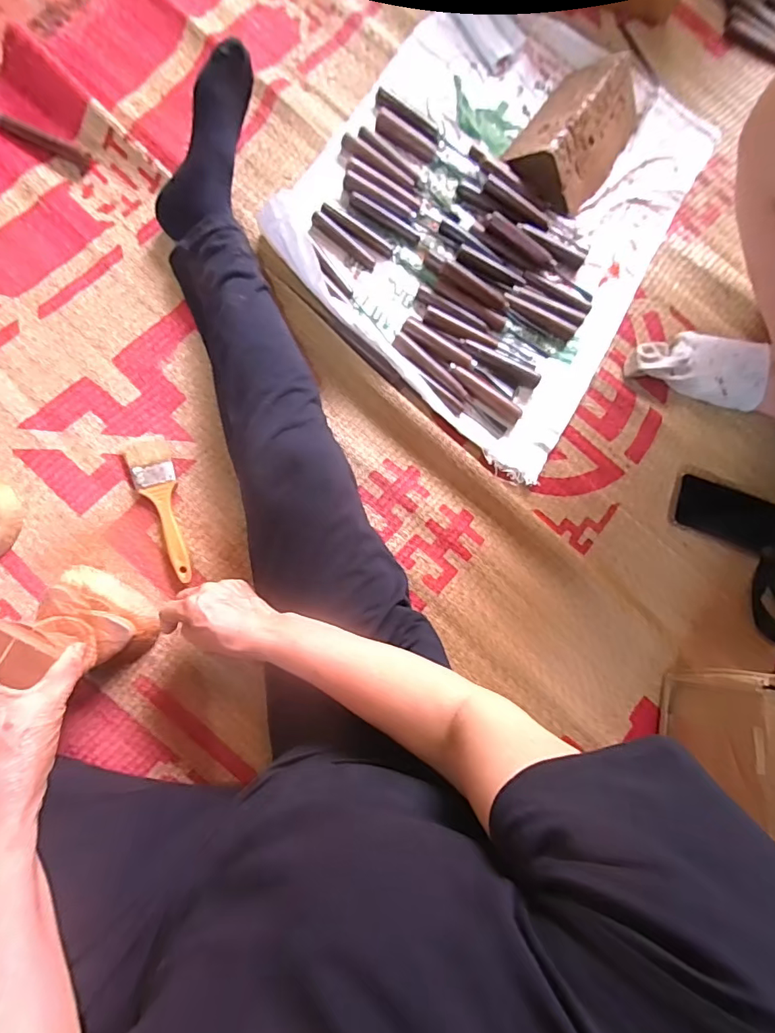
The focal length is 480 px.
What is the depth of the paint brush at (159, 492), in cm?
57.0
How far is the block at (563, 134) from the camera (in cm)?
67.9
